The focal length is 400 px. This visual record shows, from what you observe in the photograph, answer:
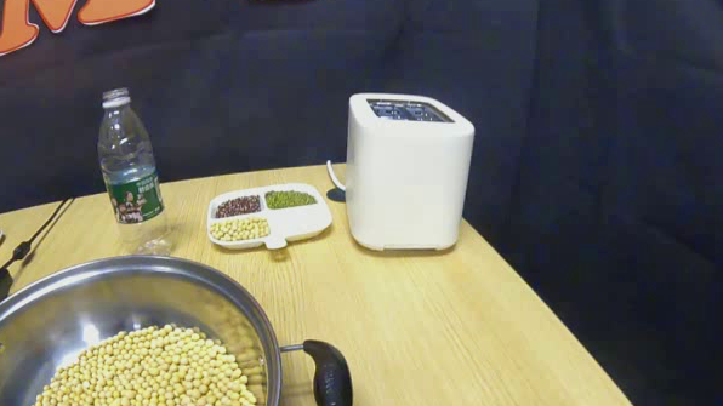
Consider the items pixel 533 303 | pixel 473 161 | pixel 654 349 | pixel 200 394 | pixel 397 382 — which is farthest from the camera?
pixel 473 161

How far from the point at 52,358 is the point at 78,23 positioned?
2.146ft

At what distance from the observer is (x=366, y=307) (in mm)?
330

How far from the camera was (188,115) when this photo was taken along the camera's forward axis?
65.5 cm

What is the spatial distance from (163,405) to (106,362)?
2.85 inches

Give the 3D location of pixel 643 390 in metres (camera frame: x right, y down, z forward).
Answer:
(0.588, 0.396, 0.543)

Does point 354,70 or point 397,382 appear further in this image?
point 354,70

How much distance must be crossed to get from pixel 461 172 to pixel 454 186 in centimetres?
1.7

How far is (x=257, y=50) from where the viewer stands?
0.639 meters

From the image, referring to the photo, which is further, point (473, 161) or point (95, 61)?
point (473, 161)

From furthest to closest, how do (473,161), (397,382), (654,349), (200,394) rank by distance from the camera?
(473,161) → (654,349) → (397,382) → (200,394)

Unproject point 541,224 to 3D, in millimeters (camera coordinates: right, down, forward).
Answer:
(398, 42, 794)

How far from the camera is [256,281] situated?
0.366m

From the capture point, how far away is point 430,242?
404mm

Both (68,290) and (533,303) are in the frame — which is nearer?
(68,290)

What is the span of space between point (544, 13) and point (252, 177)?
71.5 centimetres

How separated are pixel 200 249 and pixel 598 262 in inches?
28.13

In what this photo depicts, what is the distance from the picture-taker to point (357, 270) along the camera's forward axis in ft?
1.258

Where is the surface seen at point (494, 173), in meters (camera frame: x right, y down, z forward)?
(0.296, -0.081, 0.835)

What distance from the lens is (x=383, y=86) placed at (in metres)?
0.725

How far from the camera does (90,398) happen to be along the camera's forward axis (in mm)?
194

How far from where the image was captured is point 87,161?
61.4 centimetres

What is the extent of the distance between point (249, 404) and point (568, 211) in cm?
73.7
